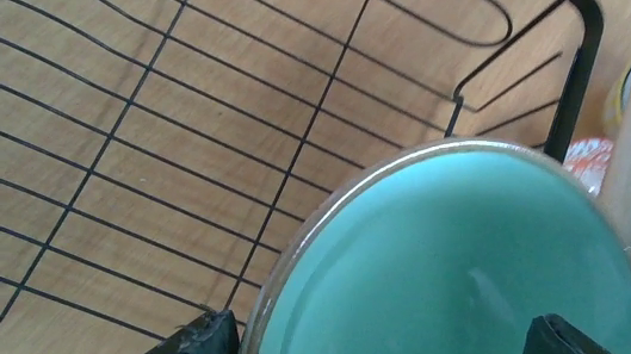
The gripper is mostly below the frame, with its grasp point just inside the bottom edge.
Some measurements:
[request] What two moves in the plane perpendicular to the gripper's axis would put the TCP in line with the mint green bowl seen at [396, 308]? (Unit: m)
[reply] 0.005 m right; 0.031 m down
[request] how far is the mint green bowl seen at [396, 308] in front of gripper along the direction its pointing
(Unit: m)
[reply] 0.043 m
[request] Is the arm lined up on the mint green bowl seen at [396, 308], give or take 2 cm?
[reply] no
